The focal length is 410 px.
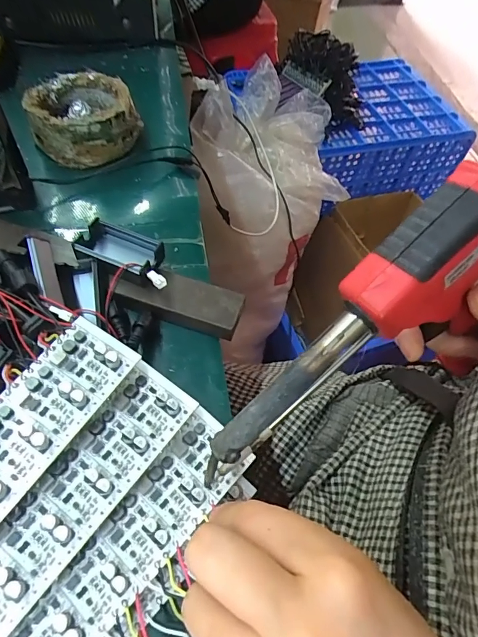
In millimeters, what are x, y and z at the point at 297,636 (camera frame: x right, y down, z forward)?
(17, 93, 119)

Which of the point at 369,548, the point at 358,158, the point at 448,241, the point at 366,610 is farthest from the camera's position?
the point at 358,158

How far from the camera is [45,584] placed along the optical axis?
167mm

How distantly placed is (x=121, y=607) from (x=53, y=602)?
0.029 m

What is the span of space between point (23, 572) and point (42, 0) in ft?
1.698

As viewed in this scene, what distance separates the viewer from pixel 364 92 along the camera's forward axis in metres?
1.105

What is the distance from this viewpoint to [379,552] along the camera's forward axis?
0.254m

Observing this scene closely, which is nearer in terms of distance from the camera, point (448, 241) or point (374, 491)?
point (448, 241)

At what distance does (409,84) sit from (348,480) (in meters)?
1.220

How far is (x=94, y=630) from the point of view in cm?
16.9

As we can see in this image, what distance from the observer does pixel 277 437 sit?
33.7cm

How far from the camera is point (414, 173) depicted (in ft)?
3.547

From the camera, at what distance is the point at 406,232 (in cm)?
17.0

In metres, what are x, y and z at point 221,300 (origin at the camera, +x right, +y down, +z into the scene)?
(-0.011, -0.012, 0.265)

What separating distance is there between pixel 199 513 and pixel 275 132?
669 millimetres

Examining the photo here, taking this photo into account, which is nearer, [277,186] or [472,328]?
[472,328]

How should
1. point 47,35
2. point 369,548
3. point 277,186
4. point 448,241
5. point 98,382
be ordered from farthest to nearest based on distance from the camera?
point 277,186 > point 47,35 > point 369,548 > point 98,382 > point 448,241

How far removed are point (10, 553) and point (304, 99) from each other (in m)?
0.839

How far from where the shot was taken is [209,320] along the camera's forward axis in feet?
0.844

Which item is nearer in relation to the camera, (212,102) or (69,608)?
(69,608)

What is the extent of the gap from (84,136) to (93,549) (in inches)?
11.45

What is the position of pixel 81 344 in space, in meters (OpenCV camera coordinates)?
(-0.080, 0.013, 0.206)

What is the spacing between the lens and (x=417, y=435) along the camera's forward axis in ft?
1.009
